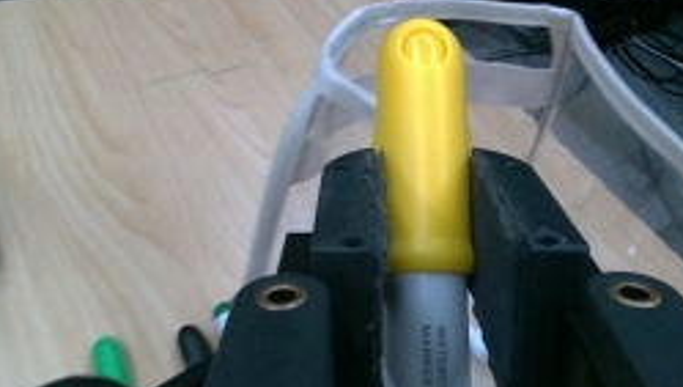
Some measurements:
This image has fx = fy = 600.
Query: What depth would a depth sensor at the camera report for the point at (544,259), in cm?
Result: 7
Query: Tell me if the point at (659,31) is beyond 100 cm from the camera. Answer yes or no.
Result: Yes.
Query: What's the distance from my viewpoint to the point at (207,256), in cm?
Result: 41
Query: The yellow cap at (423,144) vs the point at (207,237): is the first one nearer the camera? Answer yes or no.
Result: Yes.
